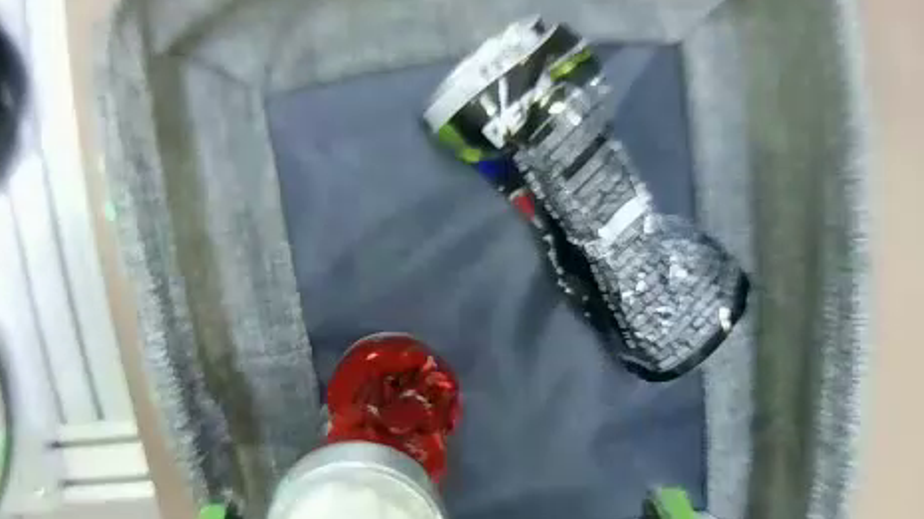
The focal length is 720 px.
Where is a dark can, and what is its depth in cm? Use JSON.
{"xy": [591, 199], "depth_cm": 23.9}
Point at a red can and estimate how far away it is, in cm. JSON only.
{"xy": [382, 478], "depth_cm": 16.9}
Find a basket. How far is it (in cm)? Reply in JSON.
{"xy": [793, 227], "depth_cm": 23.9}
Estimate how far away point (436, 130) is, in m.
0.256
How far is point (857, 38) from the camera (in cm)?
17.5
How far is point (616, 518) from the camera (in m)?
0.305
